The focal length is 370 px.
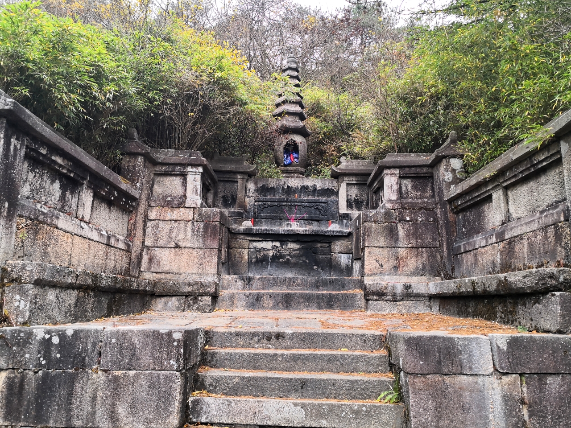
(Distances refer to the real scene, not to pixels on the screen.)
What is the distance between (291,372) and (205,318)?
164cm

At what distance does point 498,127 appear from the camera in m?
5.46

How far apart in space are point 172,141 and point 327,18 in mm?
17951

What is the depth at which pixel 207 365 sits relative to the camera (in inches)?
132

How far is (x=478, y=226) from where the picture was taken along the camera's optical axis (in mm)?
5086

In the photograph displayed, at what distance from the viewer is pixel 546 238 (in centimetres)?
355

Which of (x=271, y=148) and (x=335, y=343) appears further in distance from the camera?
(x=271, y=148)

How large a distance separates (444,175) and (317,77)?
14794 mm

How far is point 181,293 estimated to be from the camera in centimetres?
546

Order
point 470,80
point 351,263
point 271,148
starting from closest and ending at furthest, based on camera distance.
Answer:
point 470,80 < point 351,263 < point 271,148

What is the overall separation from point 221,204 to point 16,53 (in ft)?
15.8

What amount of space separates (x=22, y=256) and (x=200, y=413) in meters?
2.14

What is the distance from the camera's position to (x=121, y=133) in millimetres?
5844

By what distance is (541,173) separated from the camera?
3.79 m

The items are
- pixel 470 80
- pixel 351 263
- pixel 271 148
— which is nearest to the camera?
pixel 470 80

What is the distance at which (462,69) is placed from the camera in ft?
17.1

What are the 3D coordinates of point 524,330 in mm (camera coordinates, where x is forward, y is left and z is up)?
(3211, -2074, -1013)

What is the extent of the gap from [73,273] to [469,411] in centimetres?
359

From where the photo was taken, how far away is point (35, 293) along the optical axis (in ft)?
10.4

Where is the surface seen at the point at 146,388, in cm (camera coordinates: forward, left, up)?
(278, 104, -131)

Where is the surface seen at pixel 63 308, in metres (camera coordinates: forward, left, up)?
(3.51, 2.11, -0.90)

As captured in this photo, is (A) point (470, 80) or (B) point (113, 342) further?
(A) point (470, 80)

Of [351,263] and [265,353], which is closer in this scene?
[265,353]
